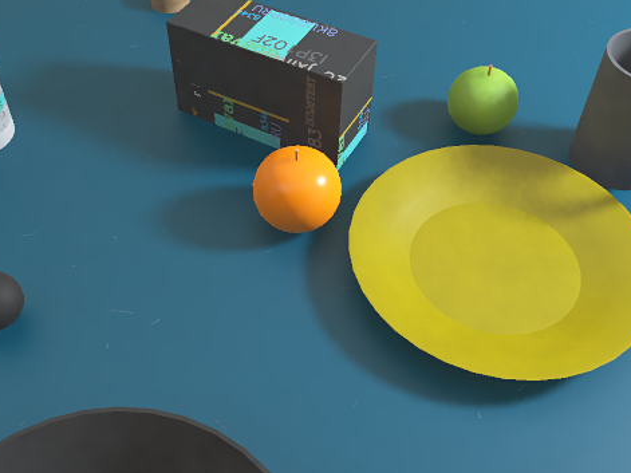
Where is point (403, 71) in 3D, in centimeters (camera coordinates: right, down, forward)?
(8.6, -16.1, 75.3)

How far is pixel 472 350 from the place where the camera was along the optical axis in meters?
0.533

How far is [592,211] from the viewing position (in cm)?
61.7

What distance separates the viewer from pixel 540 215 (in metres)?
0.627

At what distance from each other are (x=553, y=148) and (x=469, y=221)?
12.6 centimetres

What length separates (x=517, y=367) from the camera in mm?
519

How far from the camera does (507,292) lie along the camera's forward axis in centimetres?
57.8

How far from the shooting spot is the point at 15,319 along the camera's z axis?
53.8 cm

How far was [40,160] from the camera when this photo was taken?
0.662m

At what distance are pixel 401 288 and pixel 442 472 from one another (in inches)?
5.35

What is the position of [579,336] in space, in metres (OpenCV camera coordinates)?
(0.182, 0.069, 0.546)

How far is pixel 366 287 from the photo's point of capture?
0.553 metres

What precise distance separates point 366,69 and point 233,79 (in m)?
0.112

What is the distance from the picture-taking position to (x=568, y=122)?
0.709 m

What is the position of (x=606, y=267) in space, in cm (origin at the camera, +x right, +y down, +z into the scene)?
(21.6, 2.3, 58.8)
